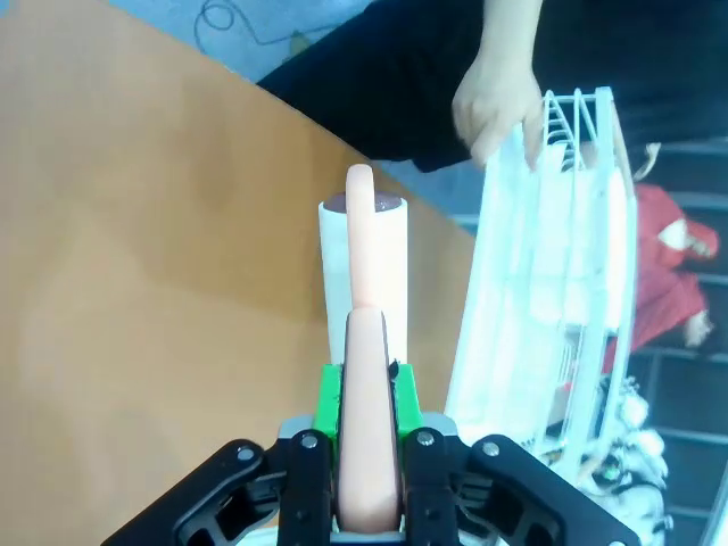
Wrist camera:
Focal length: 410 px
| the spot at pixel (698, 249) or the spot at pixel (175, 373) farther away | The spot at pixel (698, 249). |
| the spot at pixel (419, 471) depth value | 9 centimetres. |
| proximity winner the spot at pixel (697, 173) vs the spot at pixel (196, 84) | The spot at pixel (196, 84). |
